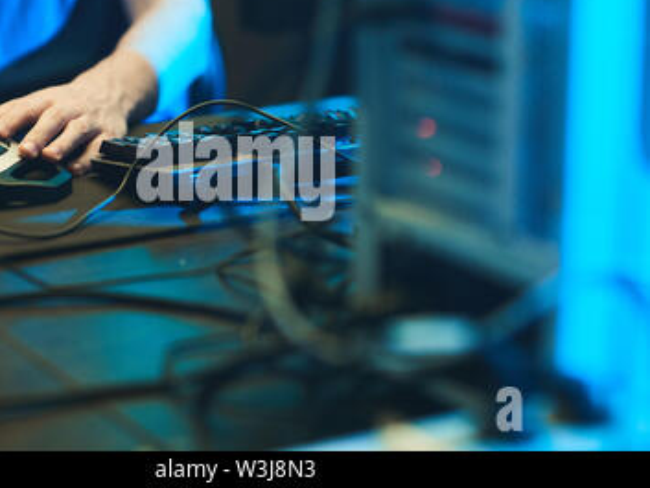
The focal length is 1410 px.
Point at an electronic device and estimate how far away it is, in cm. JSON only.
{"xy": [240, 161], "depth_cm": 140.2}
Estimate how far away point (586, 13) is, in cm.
93.0
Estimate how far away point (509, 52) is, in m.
0.928
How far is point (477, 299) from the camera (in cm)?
96.4
